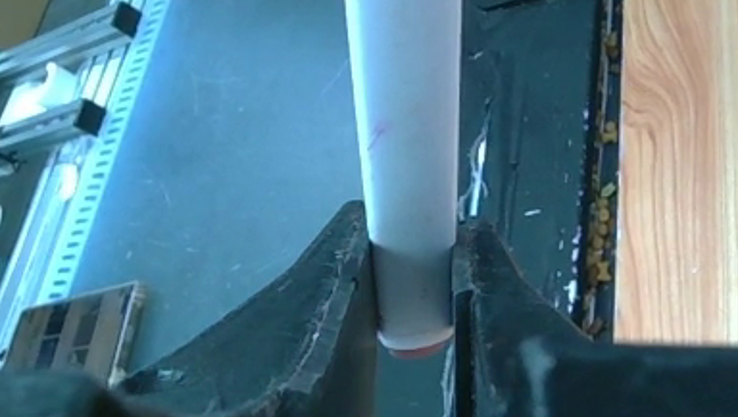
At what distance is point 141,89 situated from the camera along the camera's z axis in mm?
769

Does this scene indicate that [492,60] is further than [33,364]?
No

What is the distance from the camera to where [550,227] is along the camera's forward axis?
0.415 m

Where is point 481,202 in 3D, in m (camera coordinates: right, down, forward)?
(0.063, -0.004, 0.449)

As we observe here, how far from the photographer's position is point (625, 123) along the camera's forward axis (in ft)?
1.341

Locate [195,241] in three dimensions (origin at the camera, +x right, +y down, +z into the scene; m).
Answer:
(-0.123, 0.022, 0.616)

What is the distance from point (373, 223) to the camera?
0.119 meters

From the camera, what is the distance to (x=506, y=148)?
453 mm

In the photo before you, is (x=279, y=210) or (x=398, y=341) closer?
(x=398, y=341)

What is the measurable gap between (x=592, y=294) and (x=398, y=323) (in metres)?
0.282

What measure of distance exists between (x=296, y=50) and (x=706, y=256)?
367mm

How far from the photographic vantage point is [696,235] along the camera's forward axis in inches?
14.23

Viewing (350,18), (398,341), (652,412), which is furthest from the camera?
(398,341)

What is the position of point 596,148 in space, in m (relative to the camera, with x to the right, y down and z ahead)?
(0.119, -0.031, 0.418)

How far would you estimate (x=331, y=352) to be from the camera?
8.5 centimetres

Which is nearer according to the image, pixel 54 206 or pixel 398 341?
pixel 398 341

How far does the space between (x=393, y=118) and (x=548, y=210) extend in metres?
0.330

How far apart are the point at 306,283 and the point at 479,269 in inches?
0.90

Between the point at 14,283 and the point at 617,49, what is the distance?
23.01 inches

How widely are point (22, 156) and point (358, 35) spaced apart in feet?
2.826

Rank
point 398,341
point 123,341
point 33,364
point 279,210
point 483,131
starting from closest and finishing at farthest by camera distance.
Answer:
point 398,341
point 483,131
point 279,210
point 123,341
point 33,364

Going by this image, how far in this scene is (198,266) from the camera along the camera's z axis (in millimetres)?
601

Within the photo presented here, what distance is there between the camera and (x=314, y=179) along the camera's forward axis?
1.817 feet
